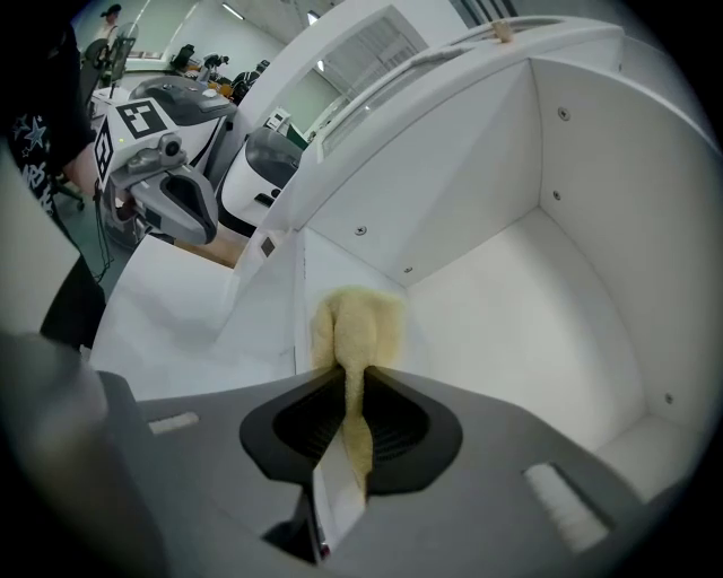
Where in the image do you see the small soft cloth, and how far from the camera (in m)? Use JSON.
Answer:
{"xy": [357, 324], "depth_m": 0.111}

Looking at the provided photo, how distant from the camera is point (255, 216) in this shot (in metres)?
0.83

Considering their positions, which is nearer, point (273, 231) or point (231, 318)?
point (231, 318)

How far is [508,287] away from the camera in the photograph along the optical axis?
0.722ft

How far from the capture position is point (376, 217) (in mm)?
188

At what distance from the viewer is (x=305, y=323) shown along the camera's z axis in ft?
0.39

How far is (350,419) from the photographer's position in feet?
0.33

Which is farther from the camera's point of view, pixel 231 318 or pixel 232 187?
pixel 232 187

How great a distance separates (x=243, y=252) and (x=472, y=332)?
646mm

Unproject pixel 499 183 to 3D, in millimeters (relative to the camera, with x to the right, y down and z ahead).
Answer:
(182, -133, 166)

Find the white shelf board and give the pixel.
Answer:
(530, 326)

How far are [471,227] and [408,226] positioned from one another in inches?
4.45

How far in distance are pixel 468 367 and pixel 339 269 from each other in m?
0.25

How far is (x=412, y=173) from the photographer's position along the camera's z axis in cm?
14.9

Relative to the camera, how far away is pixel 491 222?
0.23 meters

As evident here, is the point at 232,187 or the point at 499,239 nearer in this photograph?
the point at 499,239

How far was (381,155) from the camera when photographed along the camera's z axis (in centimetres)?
13.1

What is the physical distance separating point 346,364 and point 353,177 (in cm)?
15.6

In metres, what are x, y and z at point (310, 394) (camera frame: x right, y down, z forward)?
(-0.023, 0.051, 0.070)
